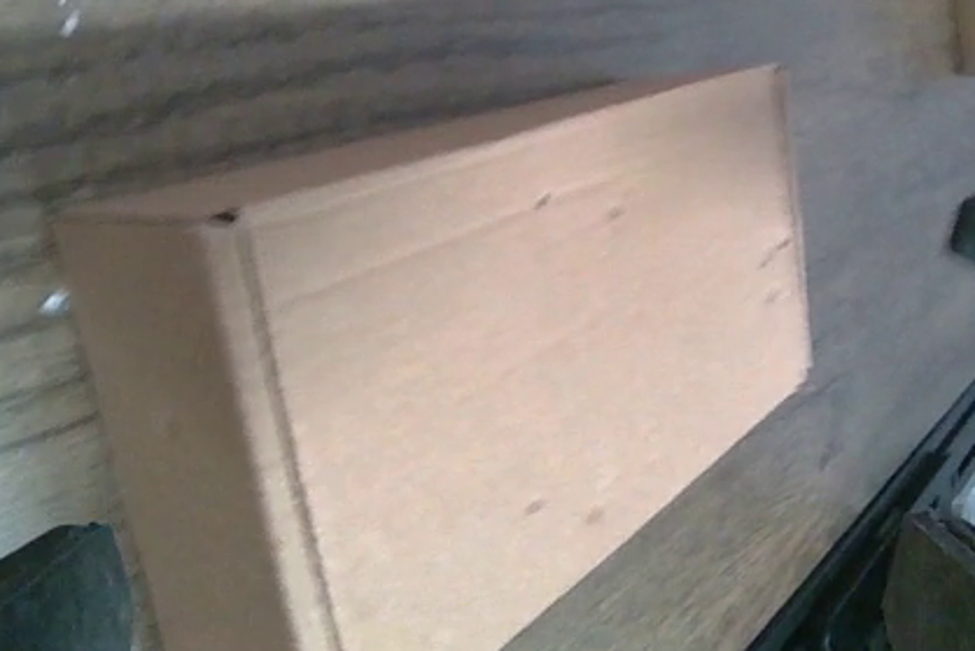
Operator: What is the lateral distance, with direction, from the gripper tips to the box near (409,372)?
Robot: Left: 1.6 cm
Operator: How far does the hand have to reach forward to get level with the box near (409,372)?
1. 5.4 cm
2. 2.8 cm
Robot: 1
